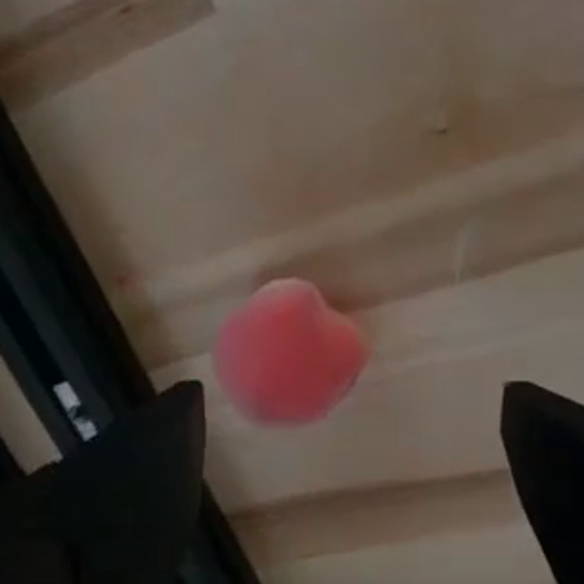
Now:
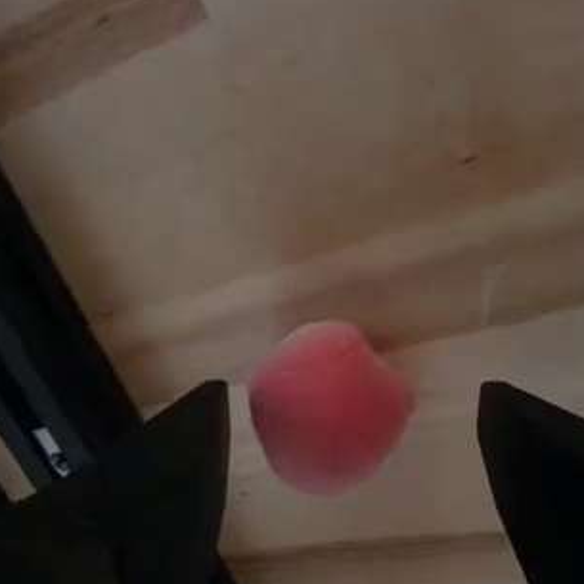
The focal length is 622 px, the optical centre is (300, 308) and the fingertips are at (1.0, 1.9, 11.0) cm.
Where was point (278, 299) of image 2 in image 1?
[266, 265]
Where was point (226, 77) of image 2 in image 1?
[229, 64]
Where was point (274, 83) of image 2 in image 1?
[272, 67]
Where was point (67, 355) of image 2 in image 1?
[85, 316]
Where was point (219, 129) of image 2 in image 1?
[222, 108]
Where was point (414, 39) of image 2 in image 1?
[396, 28]
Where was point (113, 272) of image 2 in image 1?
[125, 243]
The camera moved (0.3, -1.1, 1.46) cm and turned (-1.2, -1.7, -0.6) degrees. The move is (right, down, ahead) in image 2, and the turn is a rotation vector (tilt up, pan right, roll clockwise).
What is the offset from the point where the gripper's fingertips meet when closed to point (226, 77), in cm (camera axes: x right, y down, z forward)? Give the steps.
Same point in image 1: (229, 64)
Lens distortion: small
Without the rotation = (229, 64) rotated by (1.2, 1.7, 0.6) degrees = (250, 49)
Disparity in y = 49 − 77 = -28 px
Pixels from centre = 49 − 308 = -259 px
Depth = (focal length × move down − pixels from centre × move ahead) / disparity = (622 × (-1.1) − (-259) × 1.46) / (-28) = (-684.2 − (-378.14)) / (-28) = -306.06 / (-28) = 10.9 cm
Right of the camera = (x − centre x) × depth / focal length = (226 − 300) × 10.9 / 622 = -1.3 cm
Down from the camera = (y − centre y) × depth / focal length = (77 − 308) × 10.9 / 622 = -4.0 cm
From the fingertips = (right, down, depth) − fingertips = (-1.3, -4.0, 10.9) − (1.0, 1.9, 11.0) = (-2.3, -5.9, -0.1) cm
Would closing now pinch that exact spot? no
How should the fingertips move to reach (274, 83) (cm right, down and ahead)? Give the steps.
Same point in image 1: (272, 67)
Lens distortion: small
Without the rotation = (272, 67) rotated by (1.2, 1.7, 0.6) degrees = (293, 52)
Disparity in y = 52 − 83 = -31 px
Pixels from centre = 52 − 308 = -256 px
Depth = (focal length × move down − pixels from centre × move ahead) / disparity = (622 × (-1.1) − (-256) × 1.46) / (-31) = (-684.2 − (-373.76)) / (-31) = -310.44 / (-31) = 10.0 cm
Right of the camera = (x − centre x) × depth / focal length = (274 − 300) × 10.0 / 622 = -0.4 cm
Down from the camera = (y − centre y) × depth / focal length = (83 − 308) × 10.0 / 622 = -3.6 cm
From the fingertips = (right, down, depth) − fingertips = (-0.4, -3.6, 10.0) − (1.0, 1.9, 11.0) = (-1.4, -5.5, -1.0) cm
Would closing now pinch that exact spot? no
